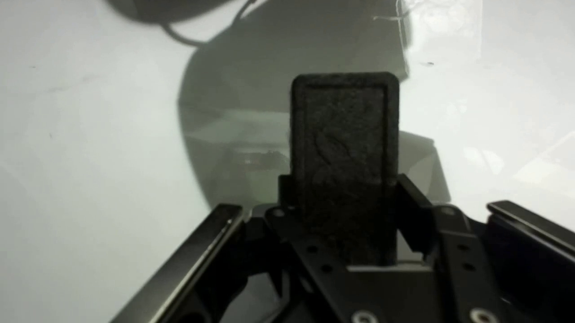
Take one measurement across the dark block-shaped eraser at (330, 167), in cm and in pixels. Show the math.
Actual size ≈ 5.0 cm
Endpoints: (290, 167), (397, 169)
Size in the image = sqrt((397 - 290)^2 + (169 - 167)^2) = 107 px
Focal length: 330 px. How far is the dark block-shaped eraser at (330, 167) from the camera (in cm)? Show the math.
Depth = focal length * actual size / size in the image = 330 * 5.0 / 107 = 15.4 cm
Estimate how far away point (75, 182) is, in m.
0.275
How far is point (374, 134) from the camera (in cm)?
15.7
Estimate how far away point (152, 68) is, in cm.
33.4
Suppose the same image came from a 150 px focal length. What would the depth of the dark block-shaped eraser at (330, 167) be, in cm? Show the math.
Depth = focal length * actual size / size in the image = 150 * 5.0 / 107 = 7.0 cm
